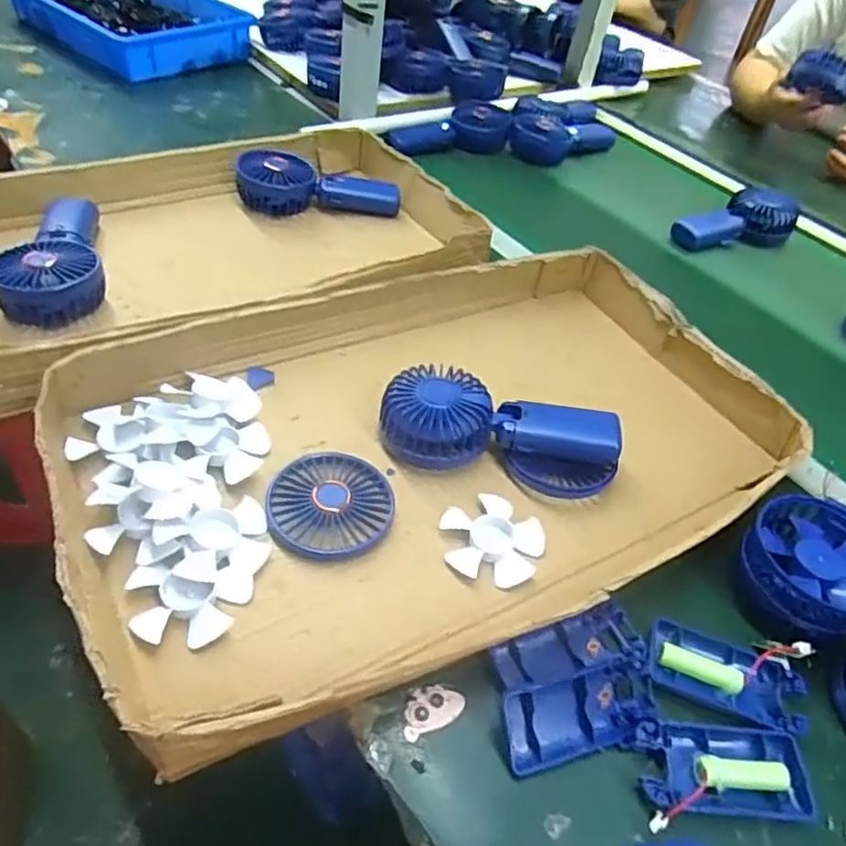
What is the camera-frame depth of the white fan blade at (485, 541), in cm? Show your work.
Opposite edges: (439, 528), (543, 529)
Actual size across the view: about 7.3 cm
Size in the image = sqrt((543 - 439)^2 + (529 - 528)^2) = 104 px
Focal length: about 660 px
Depth = focal length * actual size / size in the image = 660 * 7.3 / 104 = 46.3 cm
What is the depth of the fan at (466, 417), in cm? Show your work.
Opposite edges: (378, 419), (618, 419)
Actual size across the view: about 18.5 cm
Size in the image = 618 - 378 = 240 px
Depth = focal length * actual size / size in the image = 660 * 18.5 / 240 = 50.9 cm
